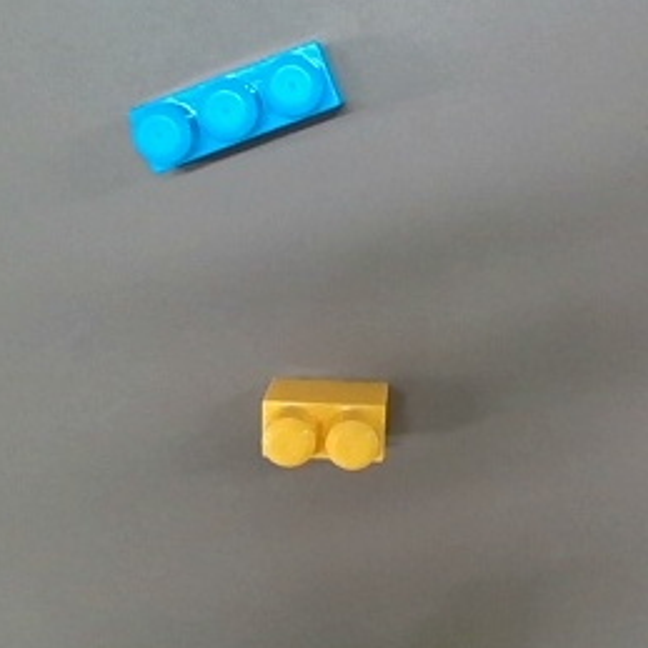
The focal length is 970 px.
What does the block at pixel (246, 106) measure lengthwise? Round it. 0.09 meters
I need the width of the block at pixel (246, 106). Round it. 0.03 meters
